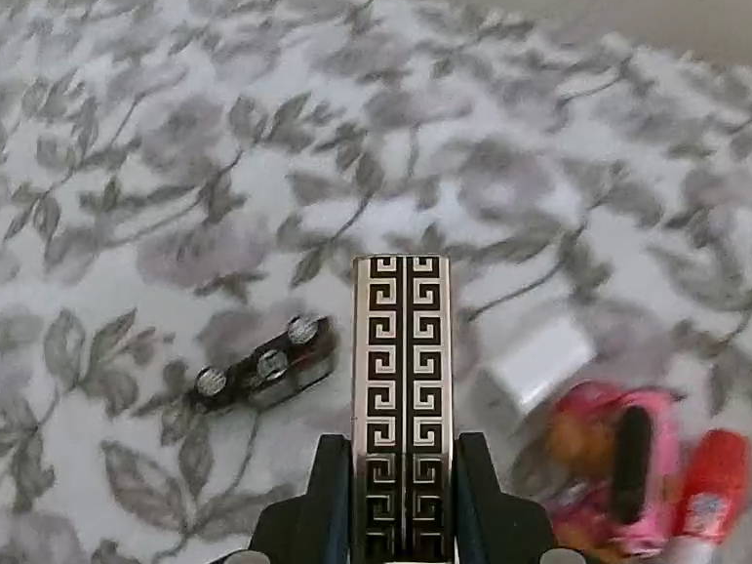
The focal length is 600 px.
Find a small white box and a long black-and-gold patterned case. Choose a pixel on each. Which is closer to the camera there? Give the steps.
Small white box: pixel (539, 366), depth ≈ 23.0 cm
Long black-and-gold patterned case: pixel (400, 410), depth ≈ 10.7 cm
Comparison: 10.7 < 23.0
Closer: long black-and-gold patterned case
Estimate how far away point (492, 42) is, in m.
0.41
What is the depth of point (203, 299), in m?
0.30
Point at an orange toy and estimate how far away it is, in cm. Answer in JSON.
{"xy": [620, 476], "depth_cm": 20.2}
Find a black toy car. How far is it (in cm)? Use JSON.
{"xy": [264, 373], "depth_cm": 24.4}
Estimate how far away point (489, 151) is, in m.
0.34
